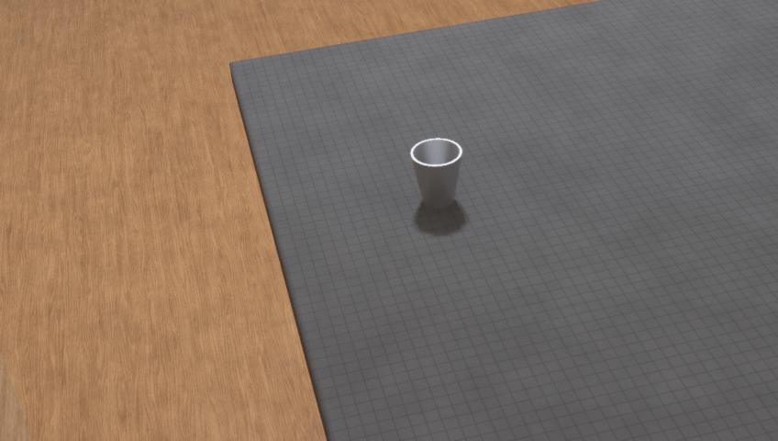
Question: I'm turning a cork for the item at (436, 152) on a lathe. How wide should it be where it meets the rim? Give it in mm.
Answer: 43

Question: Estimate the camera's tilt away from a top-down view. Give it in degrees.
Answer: 54

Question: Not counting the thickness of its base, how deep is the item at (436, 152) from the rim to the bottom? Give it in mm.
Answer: 50

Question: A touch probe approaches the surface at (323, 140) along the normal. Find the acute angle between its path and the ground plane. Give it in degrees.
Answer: 90

